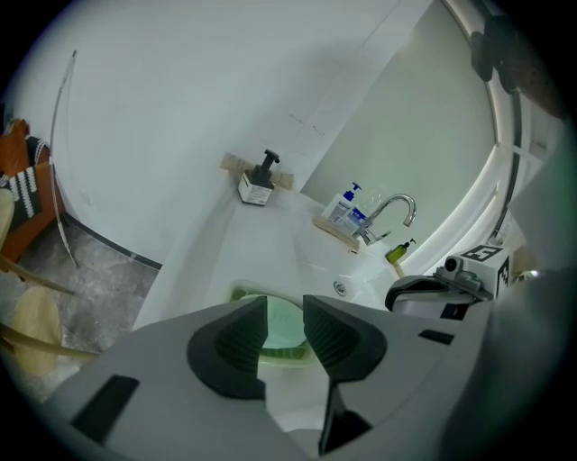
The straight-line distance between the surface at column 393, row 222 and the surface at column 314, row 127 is 77 centimetres.
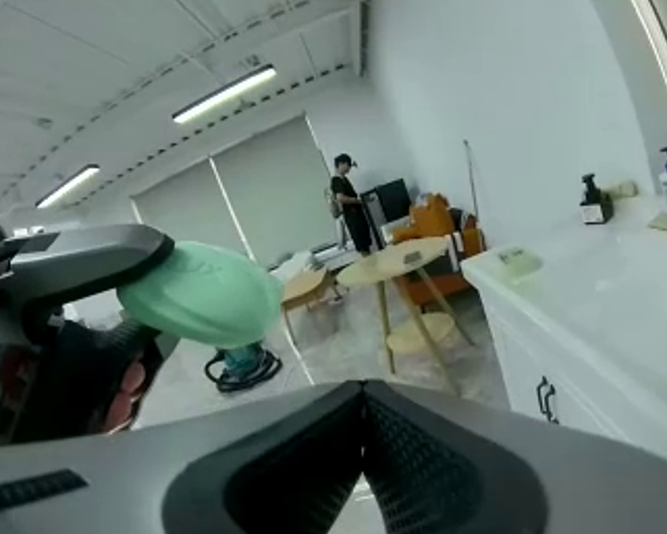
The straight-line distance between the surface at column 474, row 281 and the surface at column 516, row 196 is 83 centimetres.
